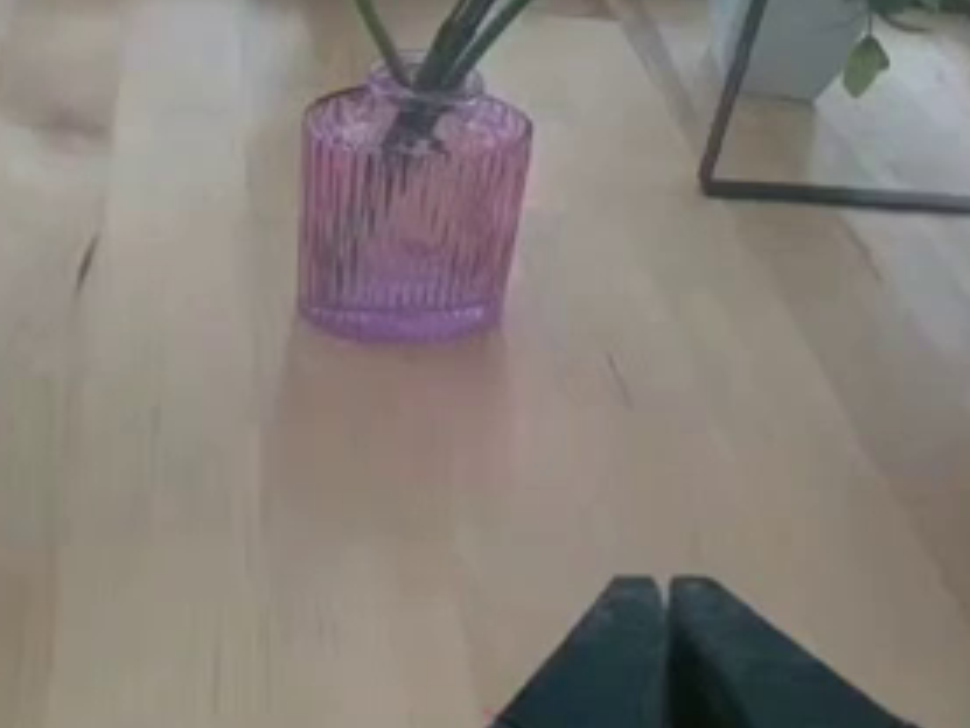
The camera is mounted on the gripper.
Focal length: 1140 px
The purple vase has a width of 0.06 m.
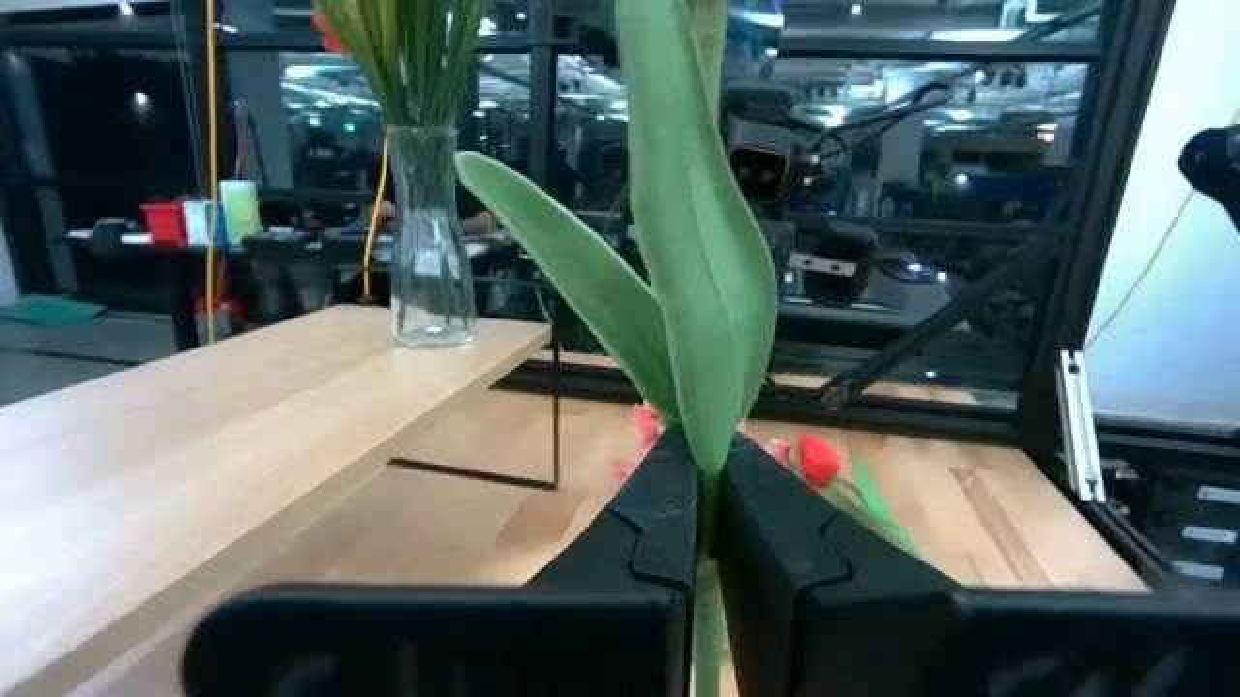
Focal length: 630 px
The vase has a width of 0.04 m.
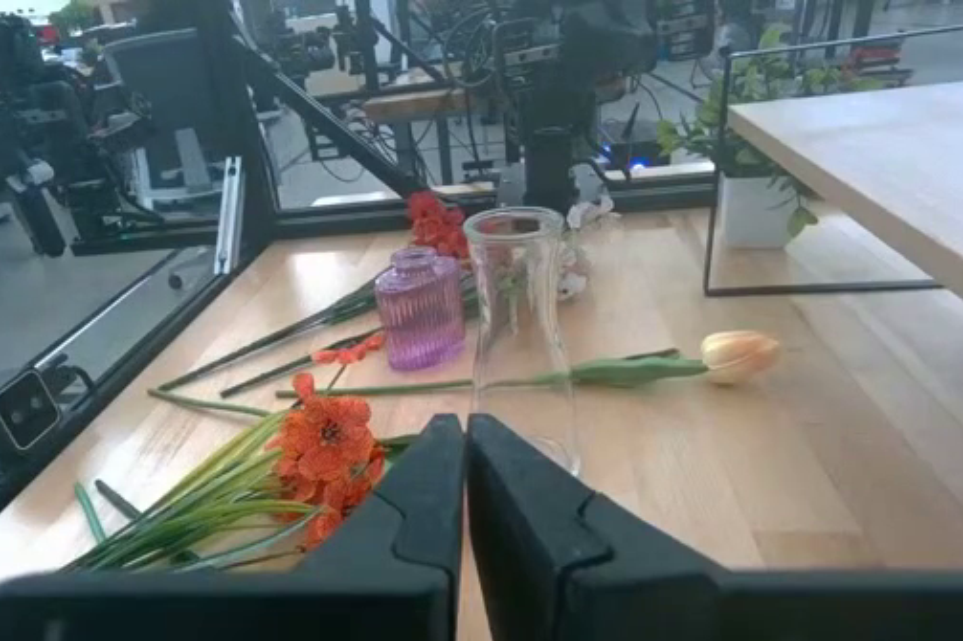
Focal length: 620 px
The yellow tulip has a width of 0.03 m.
